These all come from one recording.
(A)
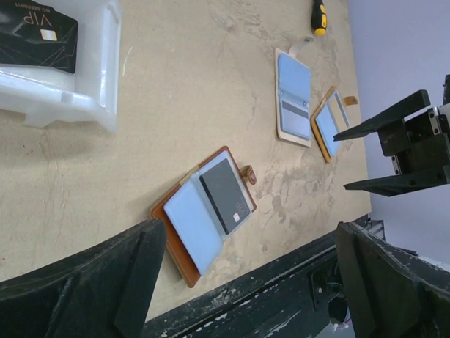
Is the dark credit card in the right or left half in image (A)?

left

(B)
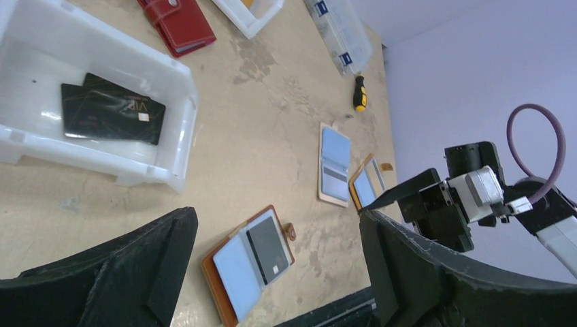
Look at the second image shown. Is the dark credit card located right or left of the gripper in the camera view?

left

